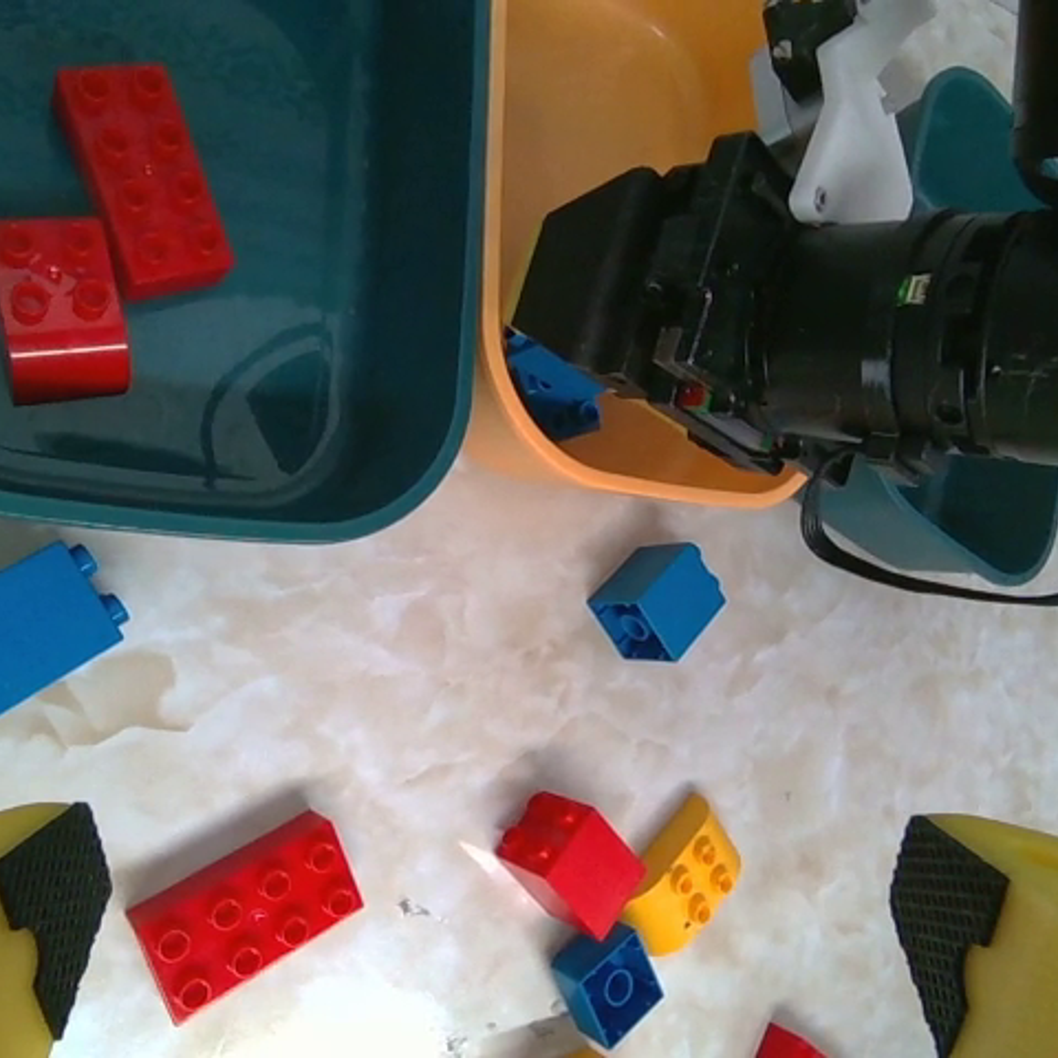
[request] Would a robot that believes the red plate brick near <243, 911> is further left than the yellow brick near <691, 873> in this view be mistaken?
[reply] no
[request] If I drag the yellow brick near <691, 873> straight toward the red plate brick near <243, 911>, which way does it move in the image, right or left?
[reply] left
